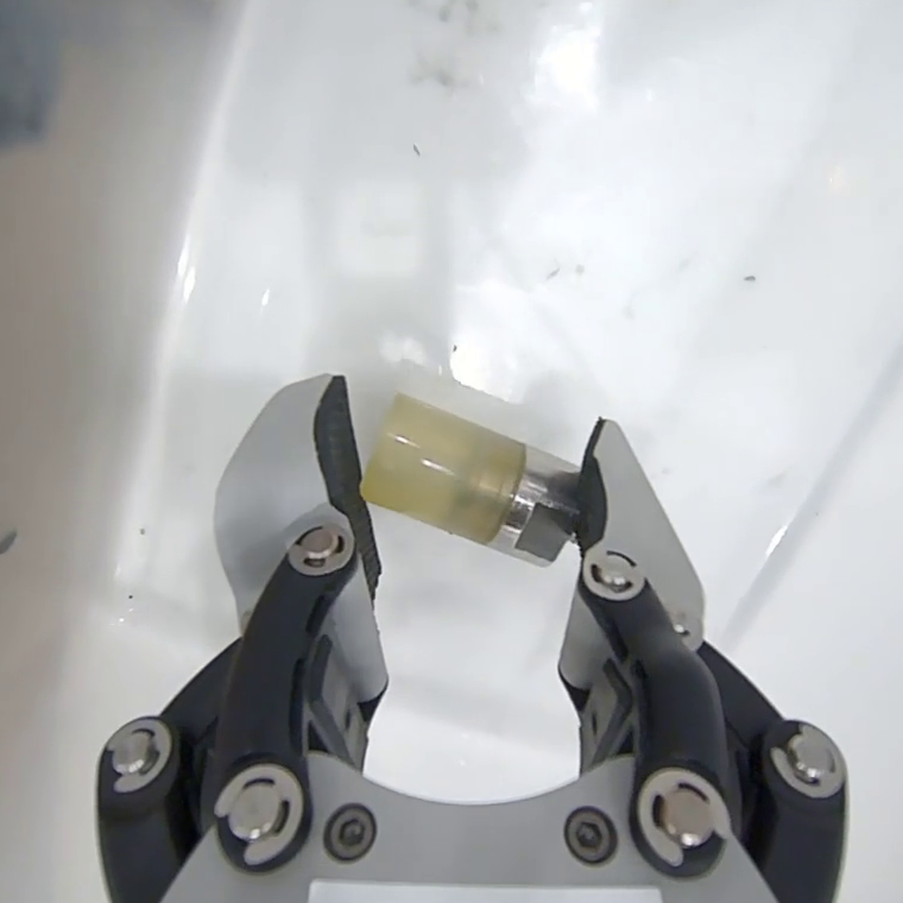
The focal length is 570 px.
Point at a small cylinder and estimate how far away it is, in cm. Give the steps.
Location: (442, 488)
Edge pixels: (455, 535), (497, 433)
Apparent size = √((497 − 455)² + (535 − 433)²) = 110 px
Physical size ≈ 2.5 cm
Depth = focal length × physical size ÷ apparent size = 570 × 2.5 ÷ 110 = 13.0 cm
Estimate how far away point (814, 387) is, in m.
0.14
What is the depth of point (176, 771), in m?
0.07
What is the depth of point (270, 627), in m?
0.08
